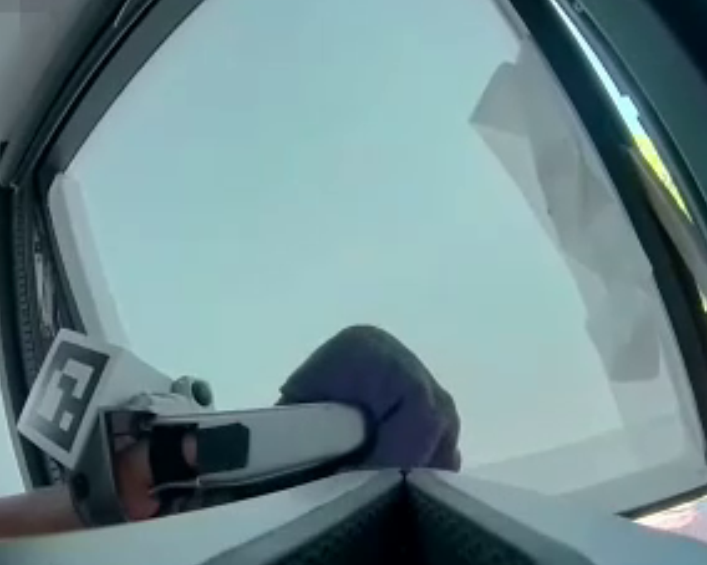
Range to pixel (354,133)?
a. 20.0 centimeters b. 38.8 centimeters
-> b
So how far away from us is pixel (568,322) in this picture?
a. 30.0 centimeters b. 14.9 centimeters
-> a
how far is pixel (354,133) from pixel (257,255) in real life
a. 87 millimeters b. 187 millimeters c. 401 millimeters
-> b
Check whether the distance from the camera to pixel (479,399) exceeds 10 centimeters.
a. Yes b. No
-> a
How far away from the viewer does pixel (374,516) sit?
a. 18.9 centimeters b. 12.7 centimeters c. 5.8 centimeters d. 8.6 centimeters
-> d
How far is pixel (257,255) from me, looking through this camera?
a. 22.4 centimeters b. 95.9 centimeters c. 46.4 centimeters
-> c
